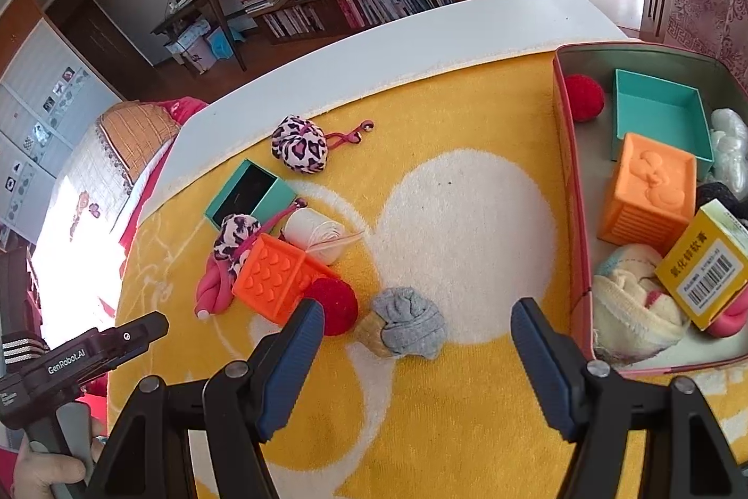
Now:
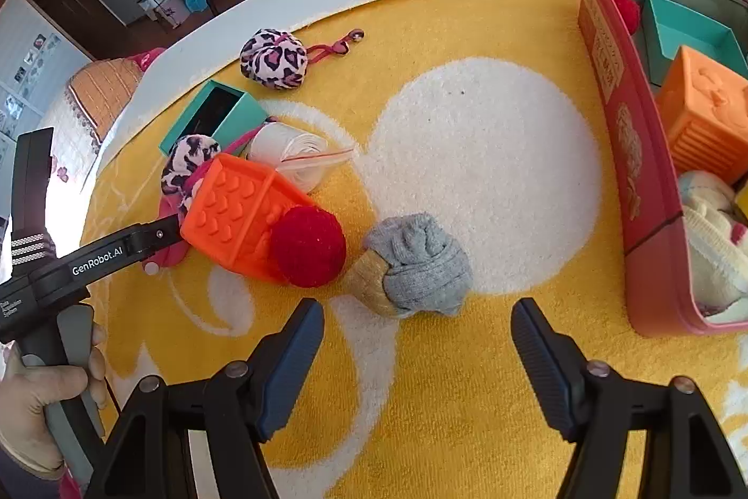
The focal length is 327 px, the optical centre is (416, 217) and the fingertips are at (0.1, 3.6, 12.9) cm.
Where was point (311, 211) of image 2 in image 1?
[332, 282]
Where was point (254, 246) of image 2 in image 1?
[290, 305]
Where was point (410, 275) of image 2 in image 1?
[399, 330]
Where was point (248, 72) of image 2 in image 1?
[278, 155]
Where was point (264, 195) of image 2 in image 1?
[298, 269]
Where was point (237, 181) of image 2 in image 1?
[277, 257]
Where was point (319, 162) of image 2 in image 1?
[338, 243]
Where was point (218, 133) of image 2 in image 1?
[257, 211]
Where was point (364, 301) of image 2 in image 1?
[368, 346]
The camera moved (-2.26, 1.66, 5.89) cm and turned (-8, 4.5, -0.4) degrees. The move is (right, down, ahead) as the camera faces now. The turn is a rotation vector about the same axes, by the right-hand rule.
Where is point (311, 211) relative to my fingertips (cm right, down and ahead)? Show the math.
Match in image 1: (332, 282)
Lens distortion: too large to triangulate
Estimated depth ≈ 15.4 cm
Right of the camera ≈ -5.1 cm
Down from the camera ≈ -0.3 cm
From the fingertips = (right, down, depth) - fingertips = (-5.1, -0.3, 15.4) - (0.1, 3.6, 12.9) = (-5.2, -3.9, 2.5) cm
Would the fingertips close on that exact spot? no
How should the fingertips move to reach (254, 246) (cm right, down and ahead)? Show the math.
Match in image 1: (290, 305)
Lens distortion: too large to triangulate
Estimated depth ≈ 14.8 cm
Right of the camera ≈ -8.1 cm
Down from the camera ≈ 1.5 cm
From the fingertips = (right, down, depth) - fingertips = (-8.1, 1.5, 14.8) - (0.1, 3.6, 12.9) = (-8.2, -2.1, 1.9) cm
Would the fingertips close on that exact spot? no
